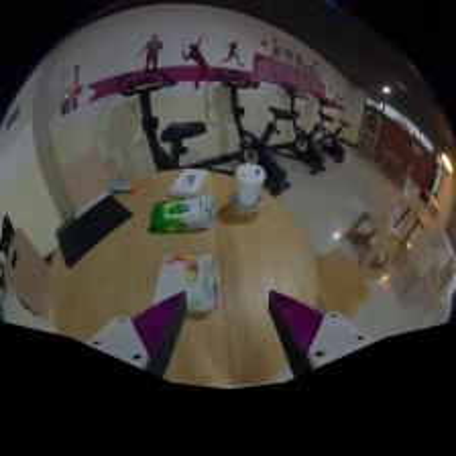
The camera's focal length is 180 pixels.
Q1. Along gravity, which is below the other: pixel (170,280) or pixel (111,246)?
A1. pixel (111,246)

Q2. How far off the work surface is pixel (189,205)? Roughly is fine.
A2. 43 mm

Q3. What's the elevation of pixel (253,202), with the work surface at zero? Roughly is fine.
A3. 53 mm

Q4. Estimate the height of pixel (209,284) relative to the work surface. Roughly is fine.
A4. 43 mm

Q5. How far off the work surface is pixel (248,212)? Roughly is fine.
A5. 17 mm

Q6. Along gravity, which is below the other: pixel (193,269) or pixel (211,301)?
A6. pixel (211,301)

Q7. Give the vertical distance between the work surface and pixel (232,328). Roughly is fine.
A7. 0 mm

